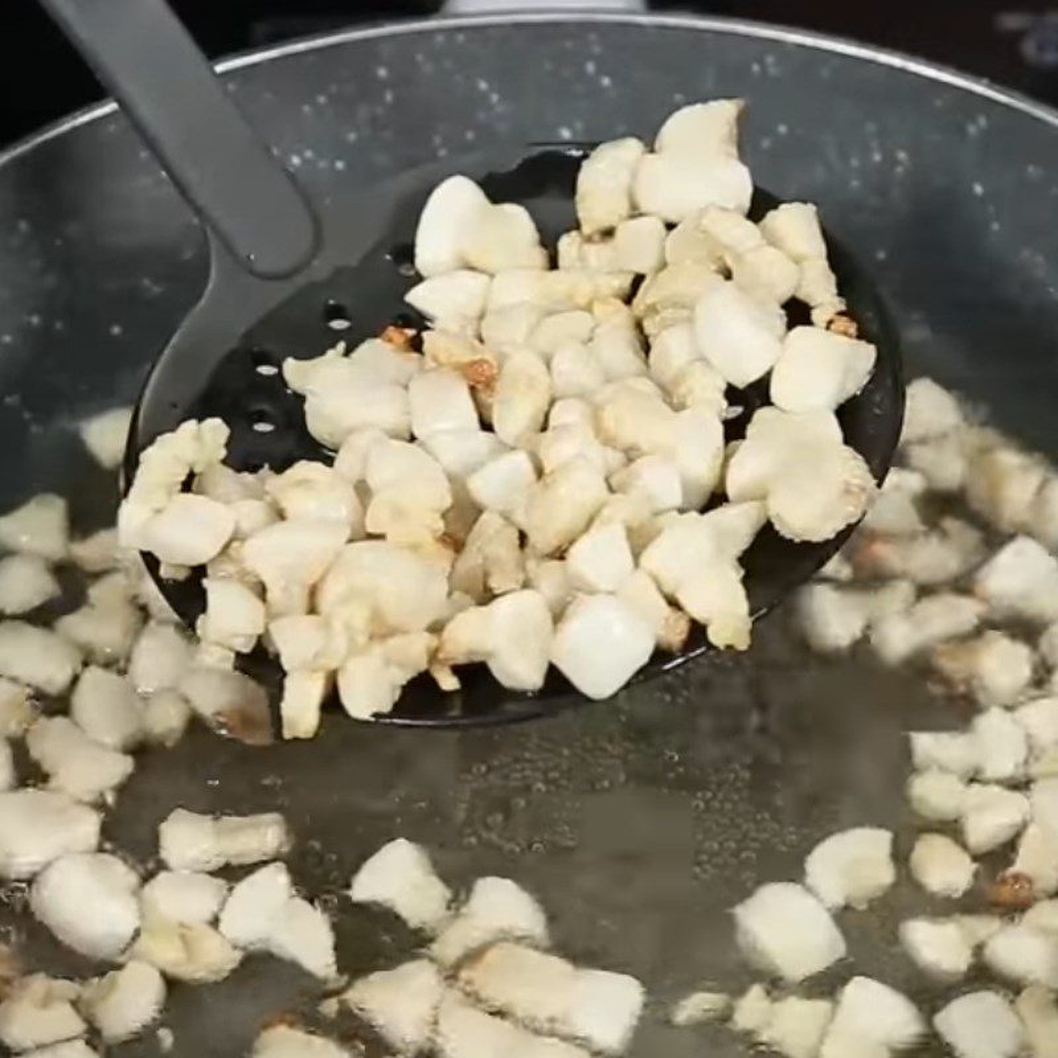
the white pork cube near x=220, y=840 major axis length = 2 centimetres
camera depth of the fried pork fat cube near x=800, y=474 = 42 centimetres
